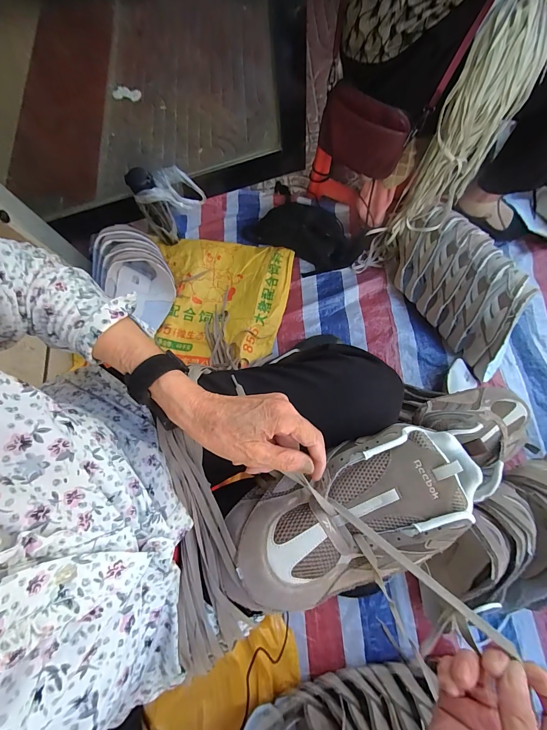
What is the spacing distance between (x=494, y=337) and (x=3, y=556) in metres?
0.884

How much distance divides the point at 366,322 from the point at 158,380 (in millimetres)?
686

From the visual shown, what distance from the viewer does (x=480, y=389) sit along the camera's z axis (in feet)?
2.073

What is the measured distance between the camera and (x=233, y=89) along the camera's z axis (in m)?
1.172

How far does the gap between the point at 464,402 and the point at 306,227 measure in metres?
0.598

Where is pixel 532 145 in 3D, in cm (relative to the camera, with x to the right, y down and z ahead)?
(57.0, -48.3, 68.1)

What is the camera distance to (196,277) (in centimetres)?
90.8

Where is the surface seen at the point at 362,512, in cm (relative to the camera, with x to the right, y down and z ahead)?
(8.7, 14.4, 30.1)

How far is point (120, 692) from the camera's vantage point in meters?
0.228

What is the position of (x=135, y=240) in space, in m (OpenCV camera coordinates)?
(-0.361, -0.326, 0.809)

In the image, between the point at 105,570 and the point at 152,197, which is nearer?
the point at 105,570

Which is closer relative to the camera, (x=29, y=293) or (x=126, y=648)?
(x=126, y=648)

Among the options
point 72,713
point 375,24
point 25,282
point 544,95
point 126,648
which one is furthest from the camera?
point 544,95

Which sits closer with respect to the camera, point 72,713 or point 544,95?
point 72,713

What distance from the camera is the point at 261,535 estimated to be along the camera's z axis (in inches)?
11.76

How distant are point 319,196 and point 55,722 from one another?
111.5 centimetres

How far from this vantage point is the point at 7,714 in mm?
162

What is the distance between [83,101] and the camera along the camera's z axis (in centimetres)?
83.1

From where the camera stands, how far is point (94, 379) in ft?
1.250

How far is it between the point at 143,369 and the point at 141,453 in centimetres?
9.0

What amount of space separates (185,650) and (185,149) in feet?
4.305

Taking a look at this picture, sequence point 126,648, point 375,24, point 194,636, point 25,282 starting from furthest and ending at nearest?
point 375,24
point 194,636
point 25,282
point 126,648

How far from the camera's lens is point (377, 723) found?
0.545 metres
